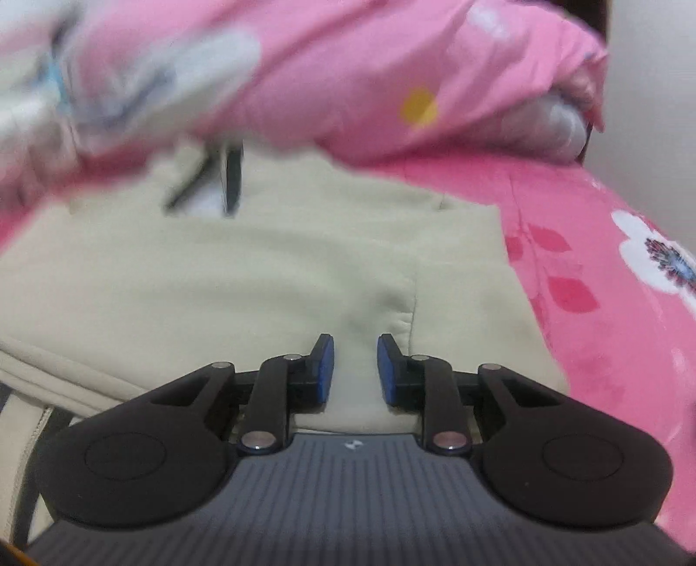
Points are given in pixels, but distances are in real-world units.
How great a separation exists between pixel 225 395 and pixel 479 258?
167mm

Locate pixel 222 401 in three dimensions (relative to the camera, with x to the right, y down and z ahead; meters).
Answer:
(-0.033, 0.033, 0.072)

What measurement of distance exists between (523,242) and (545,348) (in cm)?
17.4

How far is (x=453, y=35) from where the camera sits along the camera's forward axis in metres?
0.336

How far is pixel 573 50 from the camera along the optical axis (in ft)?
1.269

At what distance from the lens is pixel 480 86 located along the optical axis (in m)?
0.372

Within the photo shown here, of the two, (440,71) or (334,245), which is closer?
(334,245)

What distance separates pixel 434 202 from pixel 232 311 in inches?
7.70

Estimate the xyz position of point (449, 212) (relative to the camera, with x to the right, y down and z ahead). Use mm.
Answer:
(76, -47, 252)

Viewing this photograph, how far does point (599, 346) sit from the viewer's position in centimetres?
16.9

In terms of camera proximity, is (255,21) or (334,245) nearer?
(334,245)

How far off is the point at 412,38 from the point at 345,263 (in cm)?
31.1

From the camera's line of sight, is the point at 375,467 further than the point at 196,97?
No

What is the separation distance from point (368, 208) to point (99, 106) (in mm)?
386

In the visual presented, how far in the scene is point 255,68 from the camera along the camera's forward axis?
27.1cm

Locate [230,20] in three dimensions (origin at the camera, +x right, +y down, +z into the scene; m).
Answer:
(-0.141, -0.287, 0.268)

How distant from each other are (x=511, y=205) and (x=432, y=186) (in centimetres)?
9.2

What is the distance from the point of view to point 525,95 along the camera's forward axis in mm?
390

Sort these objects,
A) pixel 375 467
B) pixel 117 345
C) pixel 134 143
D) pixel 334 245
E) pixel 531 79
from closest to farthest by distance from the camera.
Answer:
pixel 375 467 → pixel 117 345 → pixel 334 245 → pixel 134 143 → pixel 531 79

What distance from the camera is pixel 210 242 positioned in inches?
7.85

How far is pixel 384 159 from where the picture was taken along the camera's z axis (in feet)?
1.241

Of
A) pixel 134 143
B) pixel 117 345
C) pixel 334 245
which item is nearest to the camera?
pixel 117 345

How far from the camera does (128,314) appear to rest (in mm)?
135
